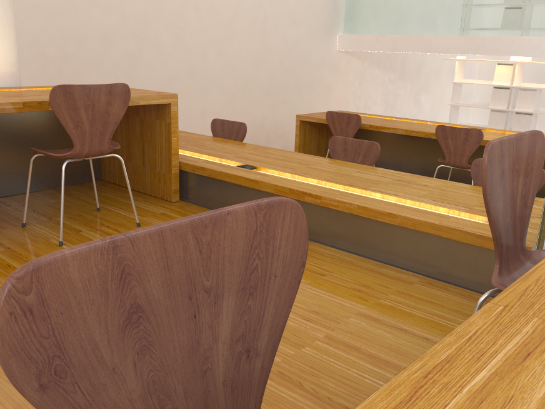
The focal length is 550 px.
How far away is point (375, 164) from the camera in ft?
19.4

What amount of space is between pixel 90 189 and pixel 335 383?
2.35 m

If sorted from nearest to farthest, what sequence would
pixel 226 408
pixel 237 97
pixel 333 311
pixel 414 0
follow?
1. pixel 226 408
2. pixel 333 311
3. pixel 237 97
4. pixel 414 0

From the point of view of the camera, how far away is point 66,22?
16.6ft

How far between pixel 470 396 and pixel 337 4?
8175 millimetres

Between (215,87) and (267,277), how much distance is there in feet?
20.1

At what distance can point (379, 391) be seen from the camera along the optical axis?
1.45 feet

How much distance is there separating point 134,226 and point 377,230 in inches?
46.7

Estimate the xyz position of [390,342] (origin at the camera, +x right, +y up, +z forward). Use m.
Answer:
(0.37, -0.43, 1.72)

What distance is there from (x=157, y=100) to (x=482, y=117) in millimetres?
10817

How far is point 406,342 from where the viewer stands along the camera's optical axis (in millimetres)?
1722

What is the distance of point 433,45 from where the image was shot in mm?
7222

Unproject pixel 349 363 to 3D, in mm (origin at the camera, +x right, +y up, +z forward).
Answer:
(223, -458, 1596)

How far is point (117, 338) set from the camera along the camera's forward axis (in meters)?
0.52

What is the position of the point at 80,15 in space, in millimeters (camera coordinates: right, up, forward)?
(-1778, 1748, 5159)

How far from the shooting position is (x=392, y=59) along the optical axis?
9.42m

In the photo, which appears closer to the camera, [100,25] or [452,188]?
[452,188]

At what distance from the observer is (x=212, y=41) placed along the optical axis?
6.40 metres

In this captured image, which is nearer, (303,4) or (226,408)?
(226,408)

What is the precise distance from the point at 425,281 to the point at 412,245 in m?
0.16

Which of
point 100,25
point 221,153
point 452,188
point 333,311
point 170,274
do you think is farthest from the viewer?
point 100,25

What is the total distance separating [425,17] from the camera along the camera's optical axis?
24.1 ft

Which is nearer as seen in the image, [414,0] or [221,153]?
[221,153]
